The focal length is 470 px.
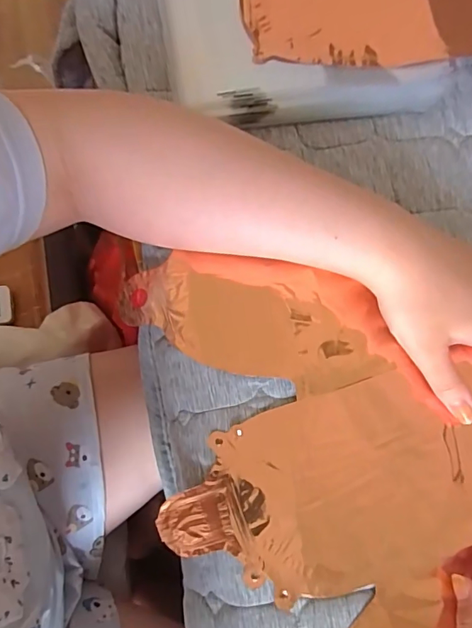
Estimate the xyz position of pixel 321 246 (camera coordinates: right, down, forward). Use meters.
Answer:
(0.056, -0.043, 0.326)

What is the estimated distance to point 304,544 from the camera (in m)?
0.288

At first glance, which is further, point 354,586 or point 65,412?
point 65,412

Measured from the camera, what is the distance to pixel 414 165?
407mm

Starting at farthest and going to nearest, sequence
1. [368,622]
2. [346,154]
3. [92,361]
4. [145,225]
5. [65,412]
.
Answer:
[92,361], [65,412], [346,154], [145,225], [368,622]

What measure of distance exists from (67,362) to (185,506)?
302mm

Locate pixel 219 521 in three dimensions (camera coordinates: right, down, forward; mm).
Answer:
(-11, 137, 296)

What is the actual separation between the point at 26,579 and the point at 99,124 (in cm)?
33.5

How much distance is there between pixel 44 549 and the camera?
0.377 metres

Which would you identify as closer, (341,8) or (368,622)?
(368,622)

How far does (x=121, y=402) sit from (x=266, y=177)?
31.9cm

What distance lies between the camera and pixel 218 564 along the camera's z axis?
0.968ft

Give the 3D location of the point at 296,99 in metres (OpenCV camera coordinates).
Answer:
(0.046, -0.163, 0.400)

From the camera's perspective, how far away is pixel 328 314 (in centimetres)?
36.0

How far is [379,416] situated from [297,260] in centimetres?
12.5

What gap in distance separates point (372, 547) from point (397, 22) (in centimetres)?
42.6

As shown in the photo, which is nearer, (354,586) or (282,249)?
(354,586)

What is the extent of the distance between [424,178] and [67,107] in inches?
10.68

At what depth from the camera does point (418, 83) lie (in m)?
0.415

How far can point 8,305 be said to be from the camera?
26.51 inches

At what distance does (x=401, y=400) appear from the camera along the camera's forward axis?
1.108ft

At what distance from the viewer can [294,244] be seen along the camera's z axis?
1.086 feet

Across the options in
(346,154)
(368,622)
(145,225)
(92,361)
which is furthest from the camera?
(92,361)
